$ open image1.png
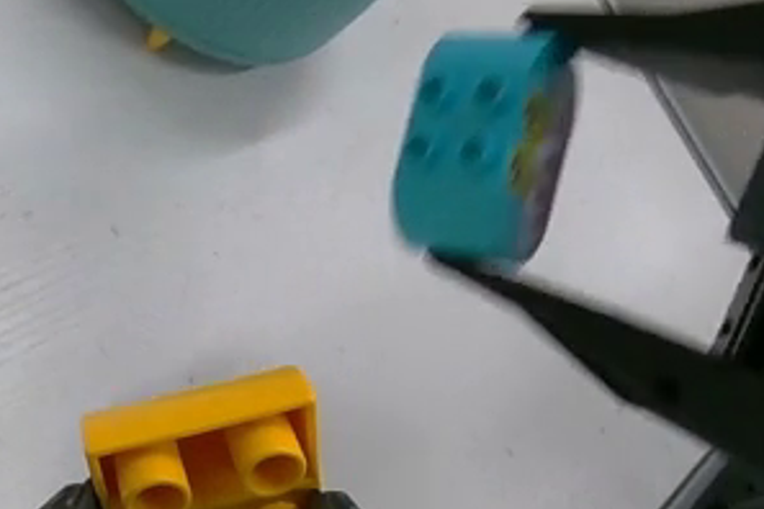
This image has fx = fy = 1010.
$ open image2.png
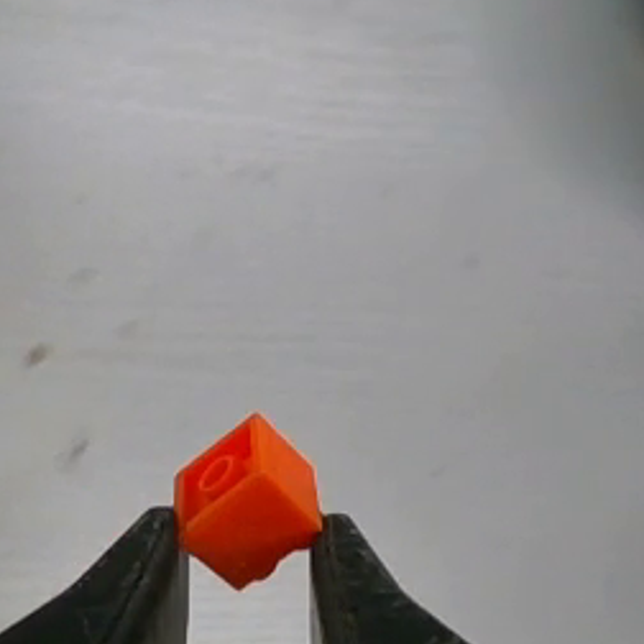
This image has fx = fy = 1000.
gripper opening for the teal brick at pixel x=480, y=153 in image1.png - 4.4 cm
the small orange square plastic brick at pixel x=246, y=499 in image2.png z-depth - 13.2 cm
